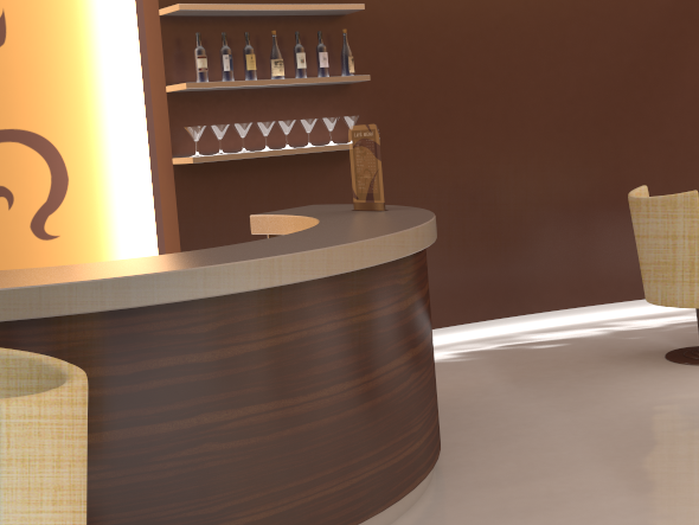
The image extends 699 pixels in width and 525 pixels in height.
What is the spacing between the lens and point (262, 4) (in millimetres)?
6443

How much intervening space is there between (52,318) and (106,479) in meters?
0.53

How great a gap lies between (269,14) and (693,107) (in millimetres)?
3227

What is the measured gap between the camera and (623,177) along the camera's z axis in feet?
24.6

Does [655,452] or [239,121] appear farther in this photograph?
[239,121]

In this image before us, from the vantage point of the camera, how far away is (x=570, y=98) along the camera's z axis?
734 cm

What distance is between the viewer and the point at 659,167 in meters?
7.53

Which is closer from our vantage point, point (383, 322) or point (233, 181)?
point (383, 322)

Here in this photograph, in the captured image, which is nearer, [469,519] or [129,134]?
[469,519]

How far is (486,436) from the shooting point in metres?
5.02

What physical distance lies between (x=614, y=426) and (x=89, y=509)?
2.64 m

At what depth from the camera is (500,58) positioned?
7.17 meters

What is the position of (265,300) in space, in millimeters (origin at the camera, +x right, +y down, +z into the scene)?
(-276, 124, 3516)

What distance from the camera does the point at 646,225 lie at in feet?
19.5

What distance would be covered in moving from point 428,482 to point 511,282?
3143mm

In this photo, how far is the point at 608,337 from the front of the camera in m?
6.94

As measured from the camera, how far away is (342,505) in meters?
3.77

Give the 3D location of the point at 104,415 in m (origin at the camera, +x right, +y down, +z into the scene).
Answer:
(-0.76, 0.47, 3.34)

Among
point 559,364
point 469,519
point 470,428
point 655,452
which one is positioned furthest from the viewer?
point 559,364

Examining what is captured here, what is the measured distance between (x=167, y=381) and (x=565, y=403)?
8.87 ft

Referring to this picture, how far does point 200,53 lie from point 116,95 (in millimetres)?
959

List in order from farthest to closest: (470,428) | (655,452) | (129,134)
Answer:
(129,134)
(470,428)
(655,452)

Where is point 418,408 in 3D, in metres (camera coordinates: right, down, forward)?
(0.28, 0.57, 4.20)
